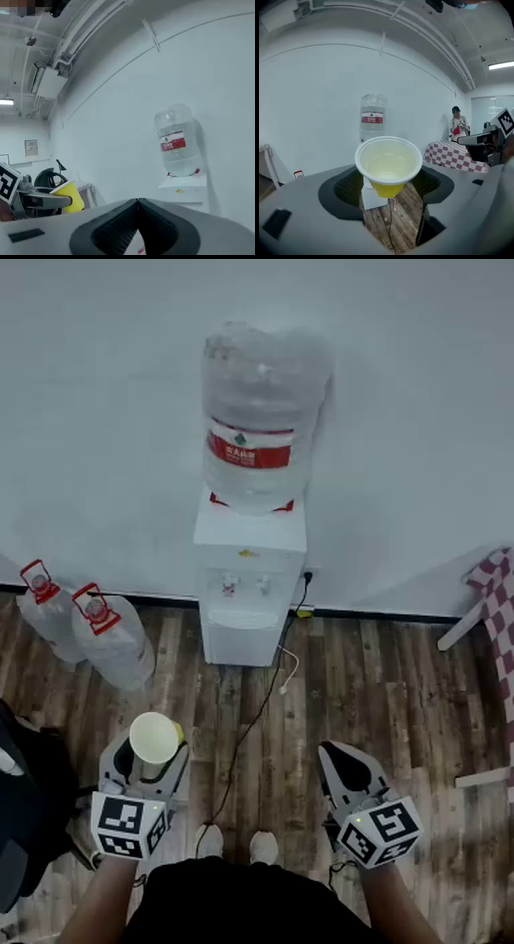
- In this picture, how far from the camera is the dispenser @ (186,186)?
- 47 cm
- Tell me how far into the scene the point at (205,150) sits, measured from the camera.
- 64 cm
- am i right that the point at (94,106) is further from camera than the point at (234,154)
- yep
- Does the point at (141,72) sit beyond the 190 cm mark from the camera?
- nope
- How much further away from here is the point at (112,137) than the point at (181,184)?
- 77 cm
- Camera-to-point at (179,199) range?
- 48 cm
